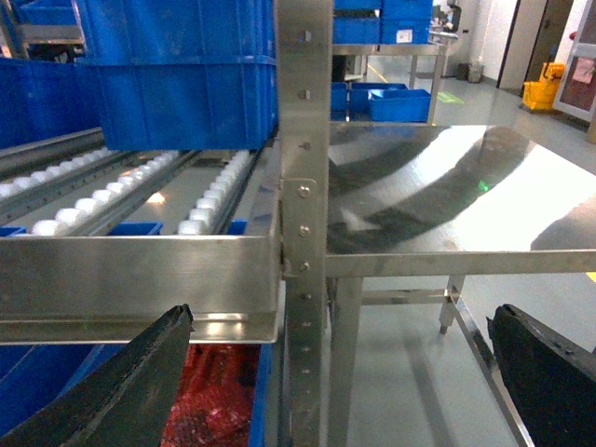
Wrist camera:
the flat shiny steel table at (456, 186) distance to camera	68.3 centimetres
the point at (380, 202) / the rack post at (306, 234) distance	25.0 centimetres
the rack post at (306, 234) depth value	41.9 centimetres
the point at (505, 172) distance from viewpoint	74.1 centimetres
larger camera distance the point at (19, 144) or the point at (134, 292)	the point at (19, 144)
